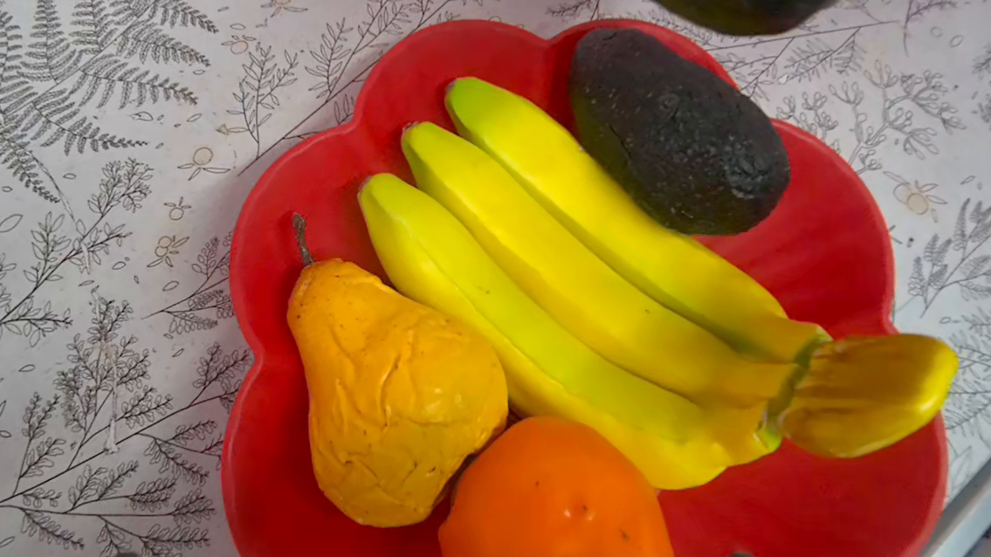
The photo shows the red scalloped fruit bowl at (826, 518), relative to the orange at (553, 532), on the right.
The answer for where the red scalloped fruit bowl at (826, 518) is vertically in the image relative to the avocado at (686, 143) is down.
to get centred horizontally in the frame, the avocado needs to go left.
